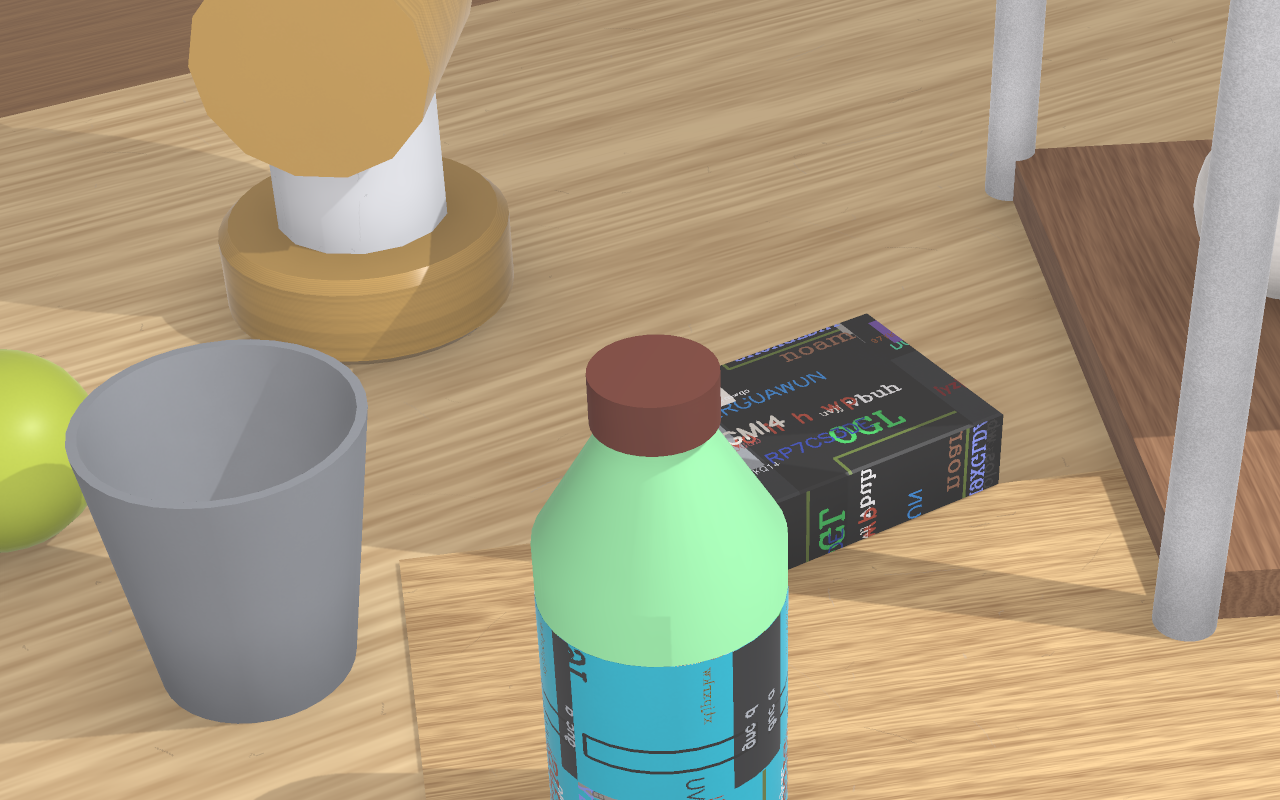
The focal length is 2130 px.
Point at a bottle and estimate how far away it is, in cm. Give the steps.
Location: (661, 594)
Edges: (532, 566), (787, 566)
Apparent size = 787 - 532 = 255 px
Actual size ≈ 5.9 cm
Distance from the camera = focal length · actual size / apparent size = 2130 · 5.9 / 255 = 49.3 cm
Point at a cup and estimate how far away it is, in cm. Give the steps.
Location: (245, 563)
Edges: (183, 347), (329, 693)
Apparent size = √((329 - 183)² + (693 - 347)²) = 376 px
Actual size ≈ 10.8 cm
Distance from the camera = focal length · actual size / apparent size = 2130 · 10.8 / 376 = 61.2 cm
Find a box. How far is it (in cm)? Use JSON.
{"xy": [856, 433], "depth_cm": 66.2}
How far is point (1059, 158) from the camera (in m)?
0.832
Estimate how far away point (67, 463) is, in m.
0.653
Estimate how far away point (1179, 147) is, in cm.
83.6
